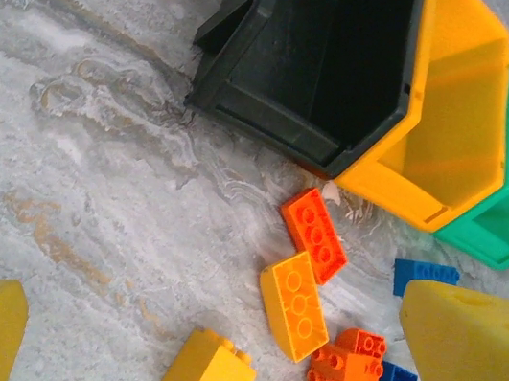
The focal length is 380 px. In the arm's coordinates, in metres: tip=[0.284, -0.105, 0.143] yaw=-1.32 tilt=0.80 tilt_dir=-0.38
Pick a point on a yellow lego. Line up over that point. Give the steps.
Yellow lego: pixel (207, 363)
Going straight down, the gripper lands at: (90, 259)
Gap right in the image ≈ 0.058 m
Gap up in the image ≈ -0.055 m
Image right, in the arm's axes = (cos(yaw), sin(yaw)) = (cos(-1.32), sin(-1.32)) = (0.248, -0.969)
Image up, in the arm's axes = (-sin(yaw), cos(yaw)) = (0.969, 0.248)
Move = gap right × image right + gap up × image up = 0.058 × (0.248, -0.969) + (-0.055) × (0.969, 0.248) = (-0.039, -0.070) m
Goal = tip + move = (0.284, -0.105) + (-0.039, -0.070) = (0.245, -0.175) m
Length of the move = √((-0.039)² + (-0.070)²) = 0.080 m
Lined up before moving (within 0.02 m)? 0.080 ≥ 0.02, so no
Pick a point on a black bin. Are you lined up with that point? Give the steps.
Black bin: pixel (327, 35)
Going straight down, the gripper lands at: (90, 259)
Gap right in the image ≈ 0.182 m
Gap up in the image ≈ 0.174 m
Image right, in the arm's axes = (cos(yaw), sin(yaw)) = (cos(-1.32), sin(-1.32)) = (0.248, -0.969)
Image up, in the arm's axes = (-sin(yaw), cos(yaw)) = (0.969, 0.248)
Move = gap right × image right + gap up × image up = 0.182 × (0.248, -0.969) + 0.174 × (0.969, 0.248) = (0.214, -0.133) m
Goal = tip + move = (0.284, -0.105) + (0.214, -0.133) = (0.498, -0.238) m
Length of the move = √(0.214² + (-0.133)²) = 0.252 m
Lined up (within 0.02 m)? 0.252 ≥ 0.02, so no
